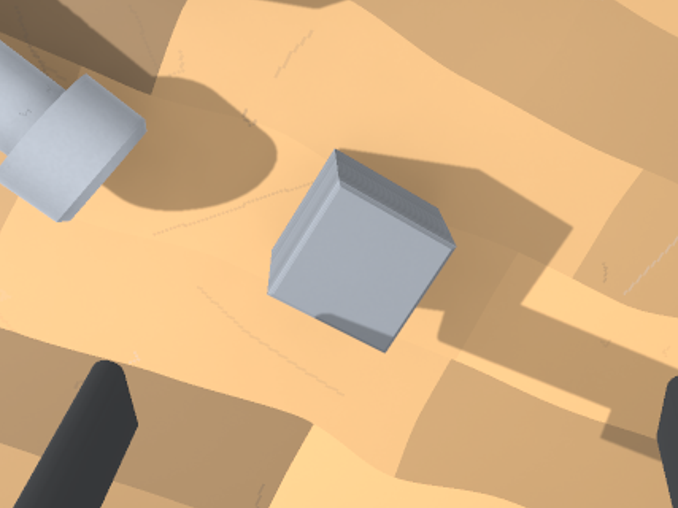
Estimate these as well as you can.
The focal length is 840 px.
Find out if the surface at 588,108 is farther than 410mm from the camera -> no
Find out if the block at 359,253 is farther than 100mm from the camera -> yes
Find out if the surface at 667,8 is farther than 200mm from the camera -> no
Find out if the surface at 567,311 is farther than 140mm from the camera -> yes
